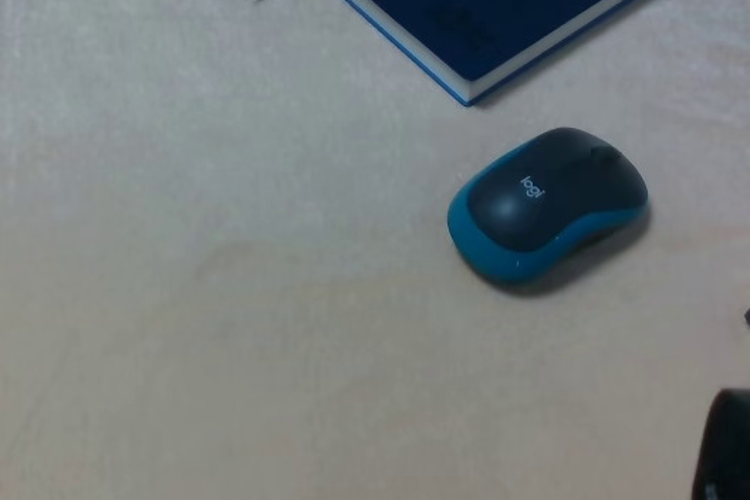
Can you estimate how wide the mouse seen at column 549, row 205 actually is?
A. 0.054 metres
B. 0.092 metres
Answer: A. 0.054 metres
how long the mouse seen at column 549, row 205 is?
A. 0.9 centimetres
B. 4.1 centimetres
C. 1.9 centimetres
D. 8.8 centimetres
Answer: D. 8.8 centimetres
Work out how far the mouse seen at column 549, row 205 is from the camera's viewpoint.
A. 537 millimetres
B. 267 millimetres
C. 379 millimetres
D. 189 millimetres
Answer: C. 379 millimetres
